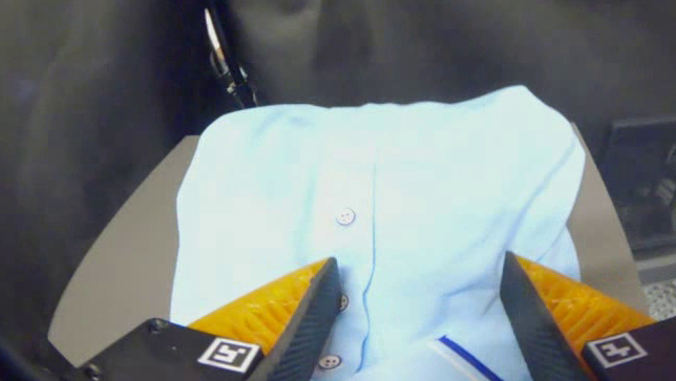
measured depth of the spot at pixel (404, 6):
35.0cm
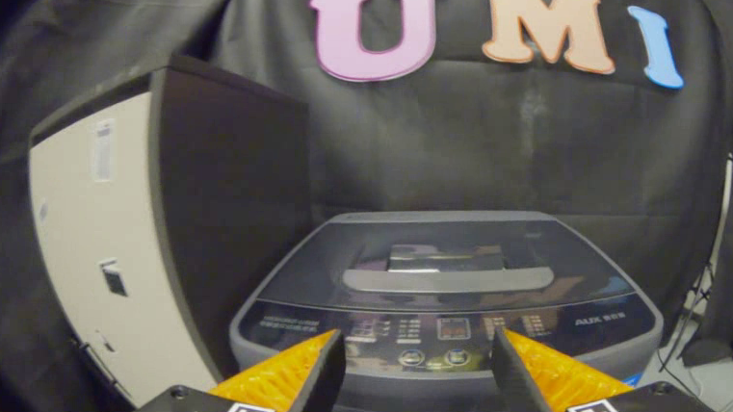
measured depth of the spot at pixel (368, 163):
54.0cm
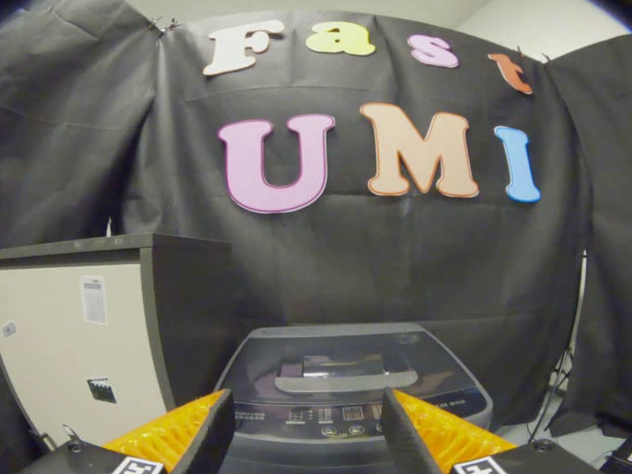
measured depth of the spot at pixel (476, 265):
68.0cm
